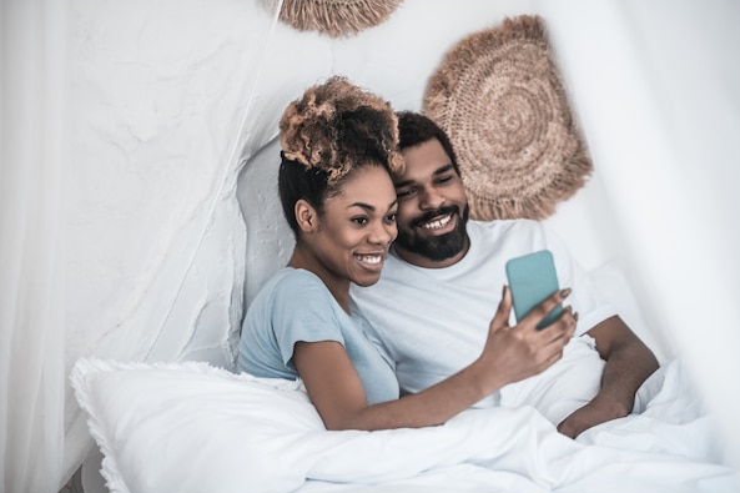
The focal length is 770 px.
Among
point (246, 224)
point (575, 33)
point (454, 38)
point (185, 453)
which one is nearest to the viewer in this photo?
point (575, 33)

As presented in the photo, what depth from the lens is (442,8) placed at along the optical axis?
1860 millimetres

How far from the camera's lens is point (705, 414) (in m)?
1.13

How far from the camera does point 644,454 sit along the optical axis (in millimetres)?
1032

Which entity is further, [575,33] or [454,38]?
[454,38]

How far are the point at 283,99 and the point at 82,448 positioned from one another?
78 centimetres

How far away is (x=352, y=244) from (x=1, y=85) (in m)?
0.59

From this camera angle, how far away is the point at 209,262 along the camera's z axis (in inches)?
54.8

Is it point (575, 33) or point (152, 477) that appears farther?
point (152, 477)

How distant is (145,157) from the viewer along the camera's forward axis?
3.68 ft

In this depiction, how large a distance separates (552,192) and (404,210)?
1.84 feet

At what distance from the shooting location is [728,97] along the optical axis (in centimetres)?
77

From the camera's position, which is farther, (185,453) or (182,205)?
(182,205)

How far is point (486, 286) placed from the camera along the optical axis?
161cm

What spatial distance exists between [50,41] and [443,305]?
906 millimetres

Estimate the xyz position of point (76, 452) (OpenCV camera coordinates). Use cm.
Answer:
(-44, 31, 115)

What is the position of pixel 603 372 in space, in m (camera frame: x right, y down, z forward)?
(0.47, 0.25, 1.55)

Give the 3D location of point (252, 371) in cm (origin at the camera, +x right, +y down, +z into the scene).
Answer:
(-19, 21, 127)

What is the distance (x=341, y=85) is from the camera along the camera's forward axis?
1.37 metres

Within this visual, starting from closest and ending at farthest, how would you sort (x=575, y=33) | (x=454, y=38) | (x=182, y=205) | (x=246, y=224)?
(x=575, y=33) < (x=182, y=205) < (x=246, y=224) < (x=454, y=38)

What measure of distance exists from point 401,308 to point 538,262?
59 cm

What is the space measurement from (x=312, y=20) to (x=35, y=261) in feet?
2.90

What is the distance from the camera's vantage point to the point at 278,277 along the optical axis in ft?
4.08
